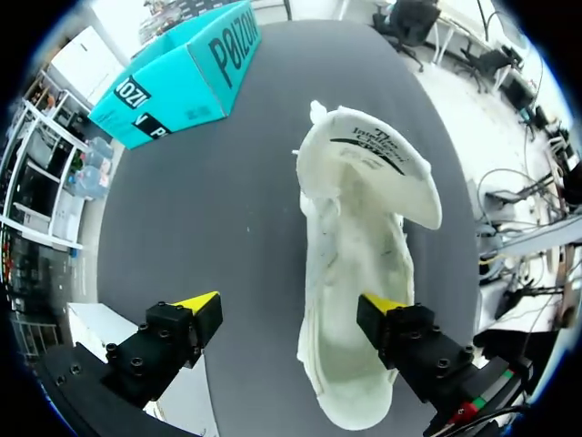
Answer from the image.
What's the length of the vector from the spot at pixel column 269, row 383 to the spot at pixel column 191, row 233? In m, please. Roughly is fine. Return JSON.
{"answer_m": 0.22}
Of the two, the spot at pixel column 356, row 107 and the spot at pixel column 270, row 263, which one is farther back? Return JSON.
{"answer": "spot at pixel column 356, row 107"}
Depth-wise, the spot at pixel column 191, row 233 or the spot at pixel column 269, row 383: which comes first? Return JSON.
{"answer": "spot at pixel column 269, row 383"}
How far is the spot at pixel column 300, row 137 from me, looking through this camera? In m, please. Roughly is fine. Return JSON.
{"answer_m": 0.25}
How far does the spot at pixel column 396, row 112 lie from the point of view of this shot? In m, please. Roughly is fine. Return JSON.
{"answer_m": 0.25}
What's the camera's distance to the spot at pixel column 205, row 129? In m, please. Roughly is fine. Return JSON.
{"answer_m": 0.28}
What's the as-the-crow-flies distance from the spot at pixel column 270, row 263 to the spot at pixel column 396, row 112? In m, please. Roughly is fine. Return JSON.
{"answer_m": 0.30}
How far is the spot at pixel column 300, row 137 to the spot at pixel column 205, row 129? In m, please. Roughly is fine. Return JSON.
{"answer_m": 0.17}
